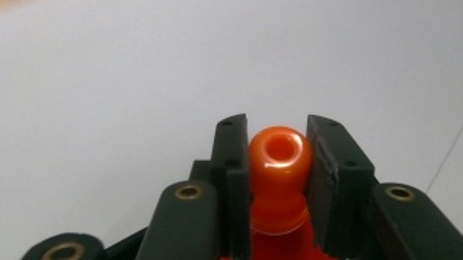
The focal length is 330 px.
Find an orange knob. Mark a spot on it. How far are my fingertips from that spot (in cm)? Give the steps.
Where the fingertips would meet: pixel (268, 161), depth ≈ 10.8 cm
Orange knob: pixel (278, 147), depth ≈ 9.9 cm
Ahead = object depth - fingertip depth = 9.9 - 10.8 = -0.9 cm
Right of the fingertips ≈ 0.3 cm
Down from the fingertips ≈ -0.4 cm
Total distance = √(ahead² + right² + down²) = √((-0.9)² + 0.3² + (-0.4)²) = 1.0 cm
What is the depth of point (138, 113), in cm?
17.3
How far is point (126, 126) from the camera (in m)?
0.168
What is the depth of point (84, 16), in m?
0.228
